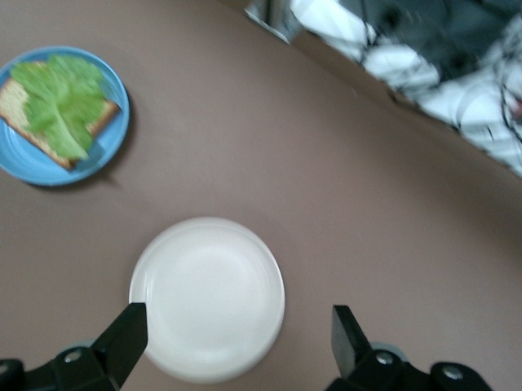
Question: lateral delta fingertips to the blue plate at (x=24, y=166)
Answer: 31.5 cm left

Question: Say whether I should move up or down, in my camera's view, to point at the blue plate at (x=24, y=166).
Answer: Up

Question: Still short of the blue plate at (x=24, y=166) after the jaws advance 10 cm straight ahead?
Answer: Yep

